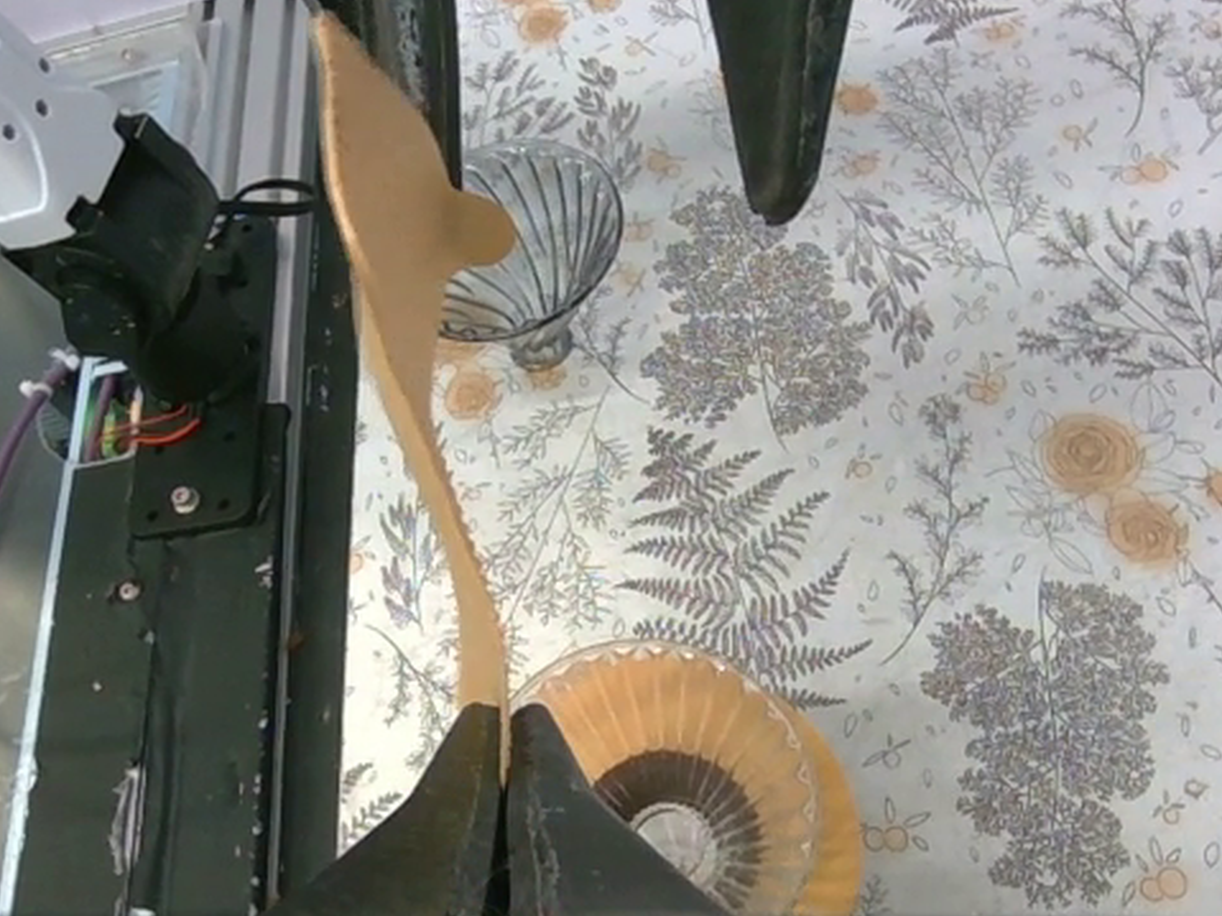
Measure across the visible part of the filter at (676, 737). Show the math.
Real size ≈ 9.3 cm
Endpoints: (583, 652), (812, 861)
Size in the image = √((812 − 583)² + (861 − 652)²) = 310 px
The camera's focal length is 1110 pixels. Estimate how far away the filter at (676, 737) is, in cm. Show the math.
Depth = focal length × real size ÷ size in the image = 1110 × 9.3 ÷ 310 = 33.3 cm
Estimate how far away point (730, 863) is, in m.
0.345
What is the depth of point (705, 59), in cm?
61.0
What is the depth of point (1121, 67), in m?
0.542
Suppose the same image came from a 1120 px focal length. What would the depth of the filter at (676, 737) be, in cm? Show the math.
Depth = focal length × real size ÷ size in the image = 1120 × 9.3 ÷ 310 = 33.6 cm
